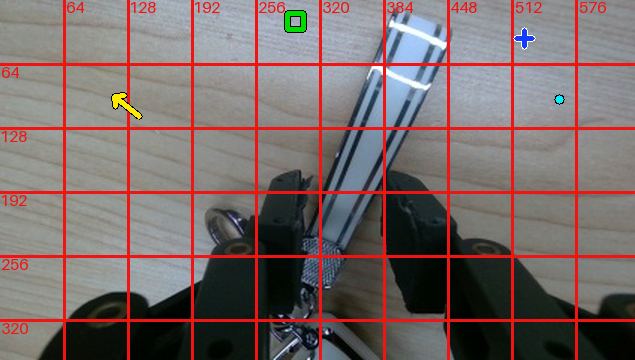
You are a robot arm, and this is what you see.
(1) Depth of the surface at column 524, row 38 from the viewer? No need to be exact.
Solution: About 0.10 m from the camera.
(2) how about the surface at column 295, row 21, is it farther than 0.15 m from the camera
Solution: no
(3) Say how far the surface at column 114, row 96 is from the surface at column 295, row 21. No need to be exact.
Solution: About 0.07 m apart.
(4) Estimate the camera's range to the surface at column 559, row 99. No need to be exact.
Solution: Around 0.10 m.
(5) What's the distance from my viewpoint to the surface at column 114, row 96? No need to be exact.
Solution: Estimated at 0.12 m.
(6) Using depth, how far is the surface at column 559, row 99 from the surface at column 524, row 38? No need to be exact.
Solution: Approximately 0.02 m.
